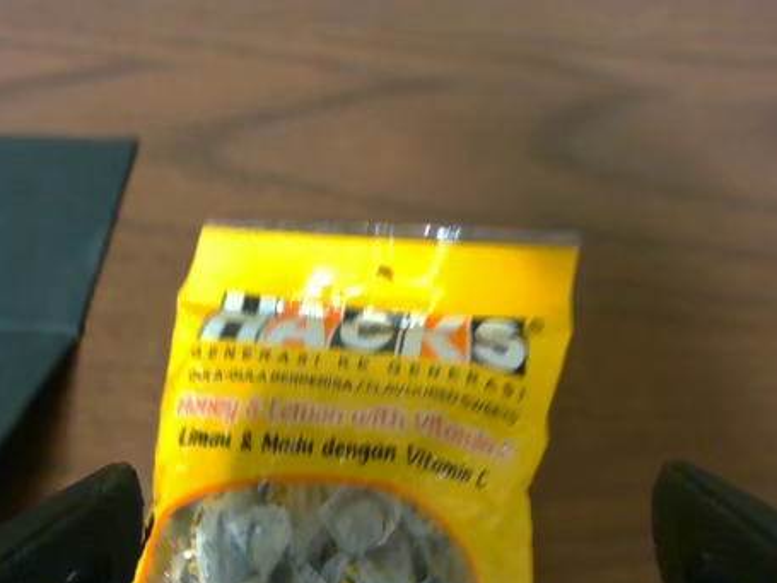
Q: Are the gripper fingertips closer than 2.6 cm to the yellow crinkled plastic packet @ (369,342)? Return a boolean.
A: false
